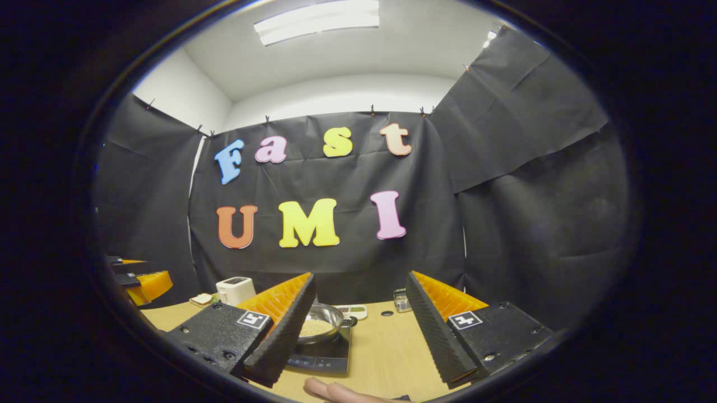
Q: How far back from the lens is the point at (383,186)?
A: approx. 1061 millimetres
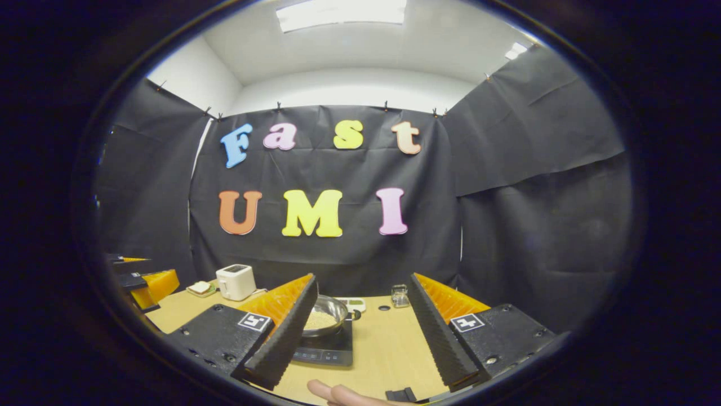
Q: How far back from the lens is the point at (383,175)?
A: approx. 1090 millimetres
